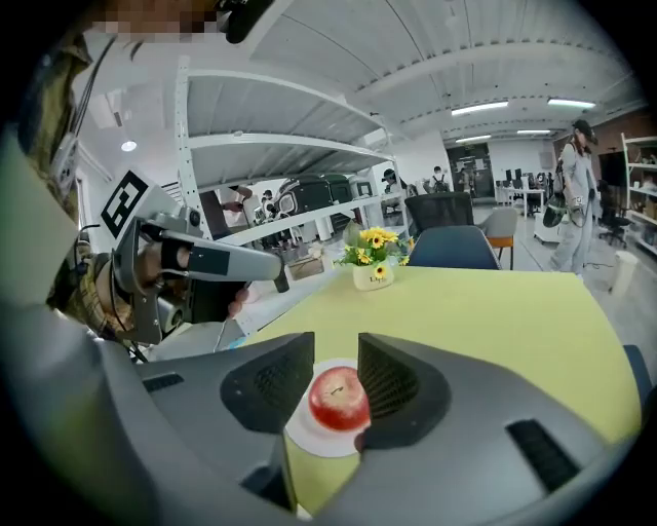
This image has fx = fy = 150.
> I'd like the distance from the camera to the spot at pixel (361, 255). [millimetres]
385 millimetres
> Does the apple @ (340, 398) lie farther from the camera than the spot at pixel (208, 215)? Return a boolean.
False
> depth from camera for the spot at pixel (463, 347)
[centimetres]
19.4 centimetres
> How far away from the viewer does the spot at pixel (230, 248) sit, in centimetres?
10.8 centimetres
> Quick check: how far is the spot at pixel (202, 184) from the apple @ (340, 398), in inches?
50.6 inches
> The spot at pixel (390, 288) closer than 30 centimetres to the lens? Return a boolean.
False
